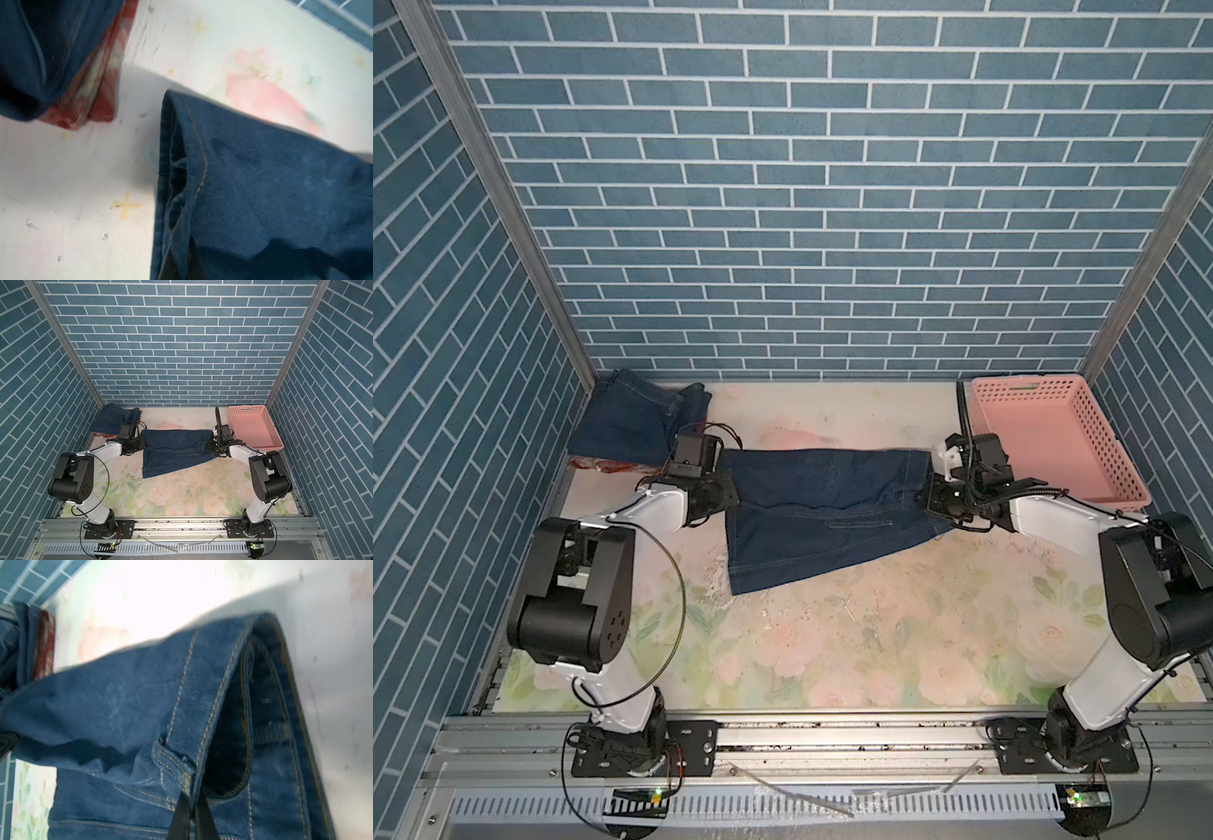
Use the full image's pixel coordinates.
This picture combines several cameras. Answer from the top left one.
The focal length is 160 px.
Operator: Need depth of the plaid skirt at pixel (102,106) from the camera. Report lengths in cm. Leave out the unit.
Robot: 14.3
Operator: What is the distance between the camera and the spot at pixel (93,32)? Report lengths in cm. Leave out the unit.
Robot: 12.0
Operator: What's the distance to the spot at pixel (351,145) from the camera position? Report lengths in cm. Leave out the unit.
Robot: 27.0
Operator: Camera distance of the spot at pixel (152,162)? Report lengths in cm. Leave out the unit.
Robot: 16.0
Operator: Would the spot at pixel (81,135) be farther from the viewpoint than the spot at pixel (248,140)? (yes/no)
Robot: no
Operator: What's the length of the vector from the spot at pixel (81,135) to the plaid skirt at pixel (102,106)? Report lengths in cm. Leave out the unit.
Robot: 3.2
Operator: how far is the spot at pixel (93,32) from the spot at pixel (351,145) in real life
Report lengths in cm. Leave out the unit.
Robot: 38.3
